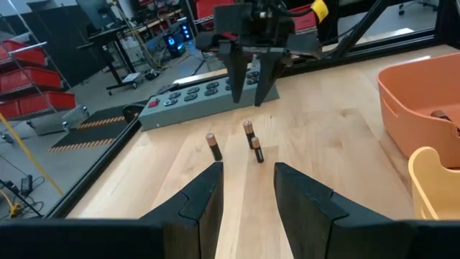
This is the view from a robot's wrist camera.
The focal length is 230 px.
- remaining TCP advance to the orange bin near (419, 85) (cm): 24.6
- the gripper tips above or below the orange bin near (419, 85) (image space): below
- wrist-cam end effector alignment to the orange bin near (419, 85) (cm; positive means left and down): -26.5, -0.4
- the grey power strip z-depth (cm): 53.8
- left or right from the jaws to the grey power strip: left
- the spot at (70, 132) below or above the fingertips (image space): above
